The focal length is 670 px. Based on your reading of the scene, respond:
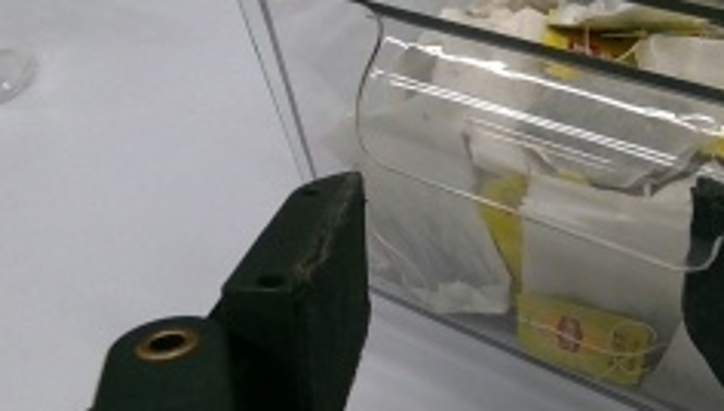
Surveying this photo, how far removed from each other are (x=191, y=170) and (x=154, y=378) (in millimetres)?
197

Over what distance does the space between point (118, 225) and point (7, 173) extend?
61 mm

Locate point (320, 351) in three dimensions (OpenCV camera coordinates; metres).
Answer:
(-0.004, 0.017, 0.078)

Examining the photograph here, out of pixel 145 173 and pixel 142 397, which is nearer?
pixel 142 397

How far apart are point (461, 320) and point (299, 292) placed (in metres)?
0.12

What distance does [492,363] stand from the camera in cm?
18.1

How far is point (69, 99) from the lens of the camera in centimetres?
30.1

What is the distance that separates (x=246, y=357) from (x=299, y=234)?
0.054ft

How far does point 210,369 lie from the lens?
0.220 feet

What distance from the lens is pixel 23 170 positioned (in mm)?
273

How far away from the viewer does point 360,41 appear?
0.487 ft

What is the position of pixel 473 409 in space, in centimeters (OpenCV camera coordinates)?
(3.0, 5.4, 17.3)

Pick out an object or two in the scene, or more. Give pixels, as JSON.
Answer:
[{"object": "teabag", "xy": [575, 332]}, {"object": "clear box", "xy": [679, 124]}]

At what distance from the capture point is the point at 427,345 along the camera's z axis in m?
0.19

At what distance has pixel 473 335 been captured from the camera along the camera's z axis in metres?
0.19

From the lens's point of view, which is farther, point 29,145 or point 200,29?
point 200,29

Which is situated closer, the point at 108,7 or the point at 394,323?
the point at 394,323

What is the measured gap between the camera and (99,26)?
1.114 ft
